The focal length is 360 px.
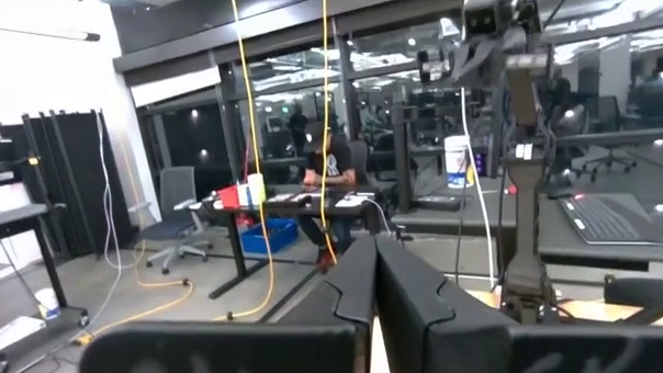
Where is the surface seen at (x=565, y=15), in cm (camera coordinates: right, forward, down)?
(209.1, 310.5, -152.3)

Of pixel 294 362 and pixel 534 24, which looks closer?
pixel 294 362

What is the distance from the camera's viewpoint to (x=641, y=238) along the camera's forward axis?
941mm

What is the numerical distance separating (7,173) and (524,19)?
330.9 centimetres

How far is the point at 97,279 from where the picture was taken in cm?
371.9

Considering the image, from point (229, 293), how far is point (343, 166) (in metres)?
1.446

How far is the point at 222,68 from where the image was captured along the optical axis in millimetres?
4166

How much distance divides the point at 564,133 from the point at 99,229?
16.937 ft

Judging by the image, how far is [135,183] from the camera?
460.7 cm

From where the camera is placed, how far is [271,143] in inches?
165.83

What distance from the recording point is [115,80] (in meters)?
4.563

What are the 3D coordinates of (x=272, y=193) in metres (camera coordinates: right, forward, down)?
(-0.443, 2.712, 0.055)

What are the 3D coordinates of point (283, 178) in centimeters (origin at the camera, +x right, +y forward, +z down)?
(-54.1, 408.7, -9.3)

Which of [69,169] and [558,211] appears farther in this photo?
[69,169]

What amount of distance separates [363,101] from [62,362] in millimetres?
3253

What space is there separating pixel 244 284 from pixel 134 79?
128.69 inches

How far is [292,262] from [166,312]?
1.153m

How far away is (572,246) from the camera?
988mm

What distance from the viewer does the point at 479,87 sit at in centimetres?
47.0

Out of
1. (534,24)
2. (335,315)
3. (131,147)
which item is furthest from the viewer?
(131,147)

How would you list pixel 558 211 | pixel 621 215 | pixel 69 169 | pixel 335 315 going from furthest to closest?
1. pixel 69 169
2. pixel 558 211
3. pixel 621 215
4. pixel 335 315

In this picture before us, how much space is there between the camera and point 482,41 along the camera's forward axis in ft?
1.578

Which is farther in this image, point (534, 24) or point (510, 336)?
point (534, 24)
